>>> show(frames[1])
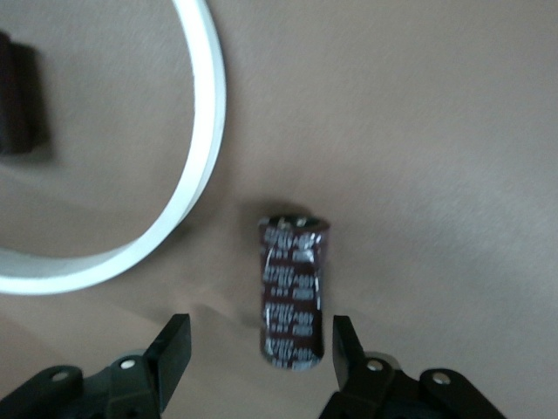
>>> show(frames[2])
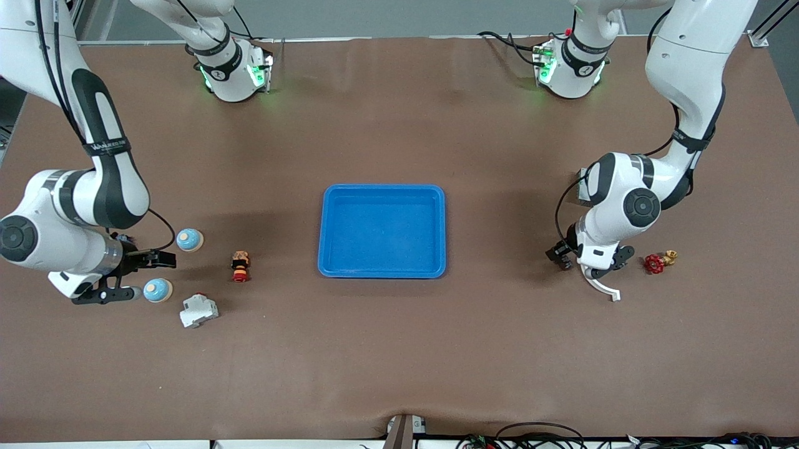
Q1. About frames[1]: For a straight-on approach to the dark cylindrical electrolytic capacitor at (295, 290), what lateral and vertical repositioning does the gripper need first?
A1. 1.6 cm right; 3.3 cm up

